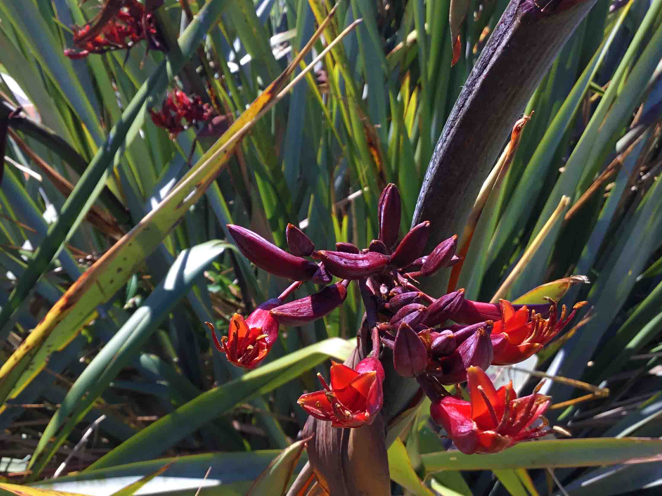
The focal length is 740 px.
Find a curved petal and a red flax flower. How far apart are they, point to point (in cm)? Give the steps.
Curved petal: at (480, 402), depth: about 27.8 cm
Red flax flower: at (490, 416), depth: about 27.8 cm
Offset in the image plane: about 0.7 cm
Depth offset = 27.8 - 27.8 = 0.0 cm
Straight-line distance = sqrt(offset in the image plane^2 + depth offset^2) = sqrt(0.7^2 + 0.0^2) = 0.7 cm
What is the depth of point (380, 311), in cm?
30.1
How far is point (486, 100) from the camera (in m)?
0.27
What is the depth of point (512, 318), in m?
0.30
